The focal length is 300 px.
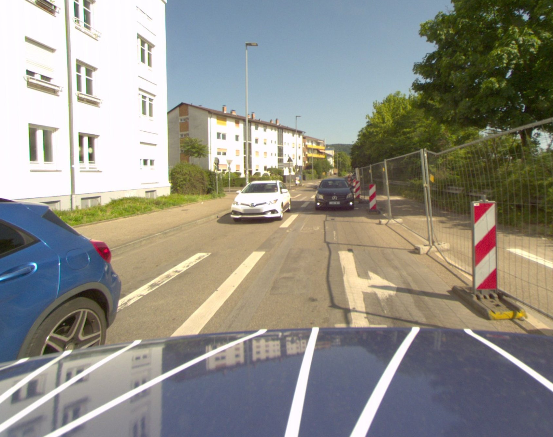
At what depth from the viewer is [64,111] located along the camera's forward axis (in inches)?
460

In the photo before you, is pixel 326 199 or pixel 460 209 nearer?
pixel 460 209

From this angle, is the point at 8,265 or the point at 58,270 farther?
the point at 58,270

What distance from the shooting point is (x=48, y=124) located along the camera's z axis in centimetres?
1113

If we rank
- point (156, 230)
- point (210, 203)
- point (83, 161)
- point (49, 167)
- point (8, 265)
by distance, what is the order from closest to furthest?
point (8, 265), point (156, 230), point (49, 167), point (83, 161), point (210, 203)

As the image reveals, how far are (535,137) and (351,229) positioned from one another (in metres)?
11.3

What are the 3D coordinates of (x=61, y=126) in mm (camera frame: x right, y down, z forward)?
(-7735, -3423, 11679)

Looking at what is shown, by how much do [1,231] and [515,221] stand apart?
10015 millimetres

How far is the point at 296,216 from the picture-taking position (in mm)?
12377

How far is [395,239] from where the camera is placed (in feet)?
24.6

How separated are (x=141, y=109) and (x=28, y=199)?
903 cm

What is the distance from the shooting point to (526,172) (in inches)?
301

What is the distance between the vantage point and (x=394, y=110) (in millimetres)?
26464

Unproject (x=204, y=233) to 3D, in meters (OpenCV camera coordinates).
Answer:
(-2.17, 0.42, 9.82)

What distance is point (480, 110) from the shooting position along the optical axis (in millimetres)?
8375

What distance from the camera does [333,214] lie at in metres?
12.8

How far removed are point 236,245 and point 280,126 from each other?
64089mm

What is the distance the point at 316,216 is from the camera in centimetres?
1253

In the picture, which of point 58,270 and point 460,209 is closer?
point 58,270

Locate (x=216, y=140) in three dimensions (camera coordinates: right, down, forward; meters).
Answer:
(-10.26, -13.96, 53.30)

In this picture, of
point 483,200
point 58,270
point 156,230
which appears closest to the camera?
point 58,270

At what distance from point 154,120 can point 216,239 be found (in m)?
11.8

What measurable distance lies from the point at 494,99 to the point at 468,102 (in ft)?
3.68
